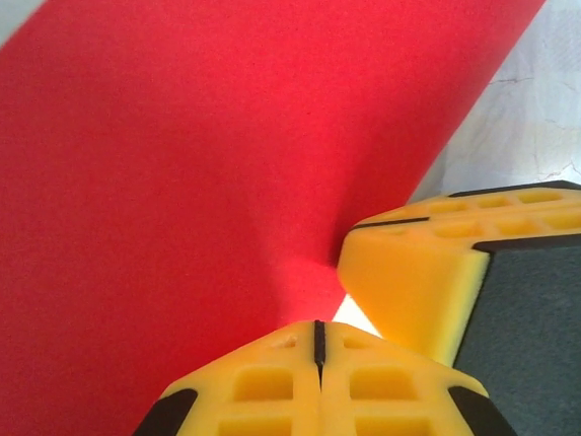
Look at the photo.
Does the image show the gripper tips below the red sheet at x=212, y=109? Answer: Yes
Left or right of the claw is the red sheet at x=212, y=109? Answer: Left
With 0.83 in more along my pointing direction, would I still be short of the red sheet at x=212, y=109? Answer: No
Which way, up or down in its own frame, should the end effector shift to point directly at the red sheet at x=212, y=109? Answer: Up
